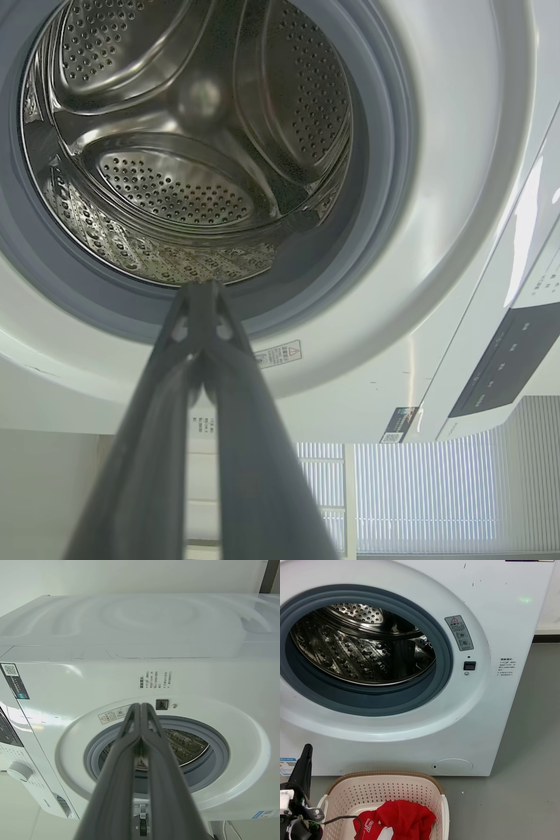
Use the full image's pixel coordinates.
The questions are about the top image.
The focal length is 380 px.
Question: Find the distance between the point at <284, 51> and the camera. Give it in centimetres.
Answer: 56.7

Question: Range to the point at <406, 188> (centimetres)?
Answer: 31.7

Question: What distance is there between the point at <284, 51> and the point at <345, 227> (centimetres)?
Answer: 37.5

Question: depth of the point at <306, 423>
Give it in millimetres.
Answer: 439

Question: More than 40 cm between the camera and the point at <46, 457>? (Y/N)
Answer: Y.

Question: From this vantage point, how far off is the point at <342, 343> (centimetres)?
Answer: 39.9

